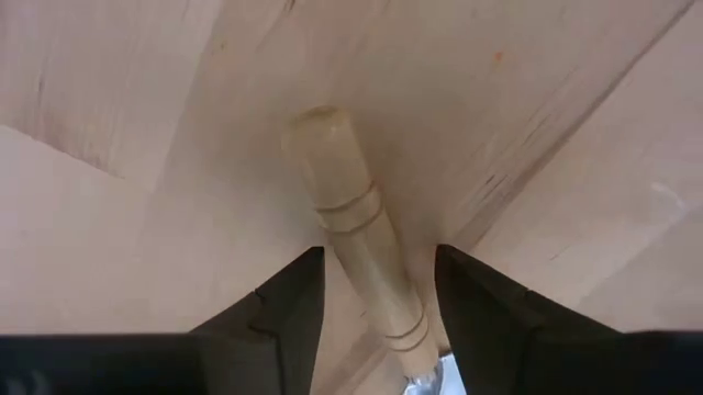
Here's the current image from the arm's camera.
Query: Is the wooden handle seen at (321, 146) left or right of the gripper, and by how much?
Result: left 0.017 m
